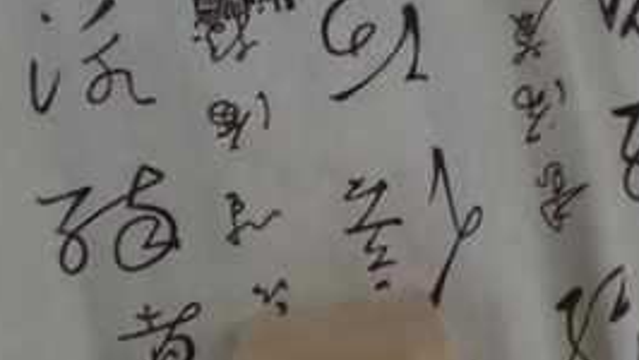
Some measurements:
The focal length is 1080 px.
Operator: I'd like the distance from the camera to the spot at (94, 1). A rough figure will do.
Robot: About 13 inches.
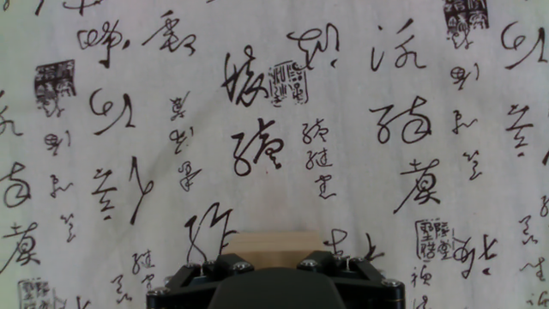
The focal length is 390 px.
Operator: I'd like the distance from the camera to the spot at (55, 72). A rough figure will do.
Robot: About 11 inches.
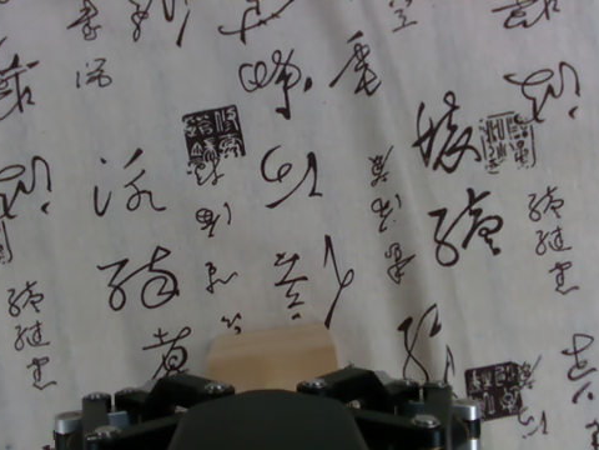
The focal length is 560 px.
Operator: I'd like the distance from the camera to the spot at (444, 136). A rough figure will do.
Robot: About 12 inches.
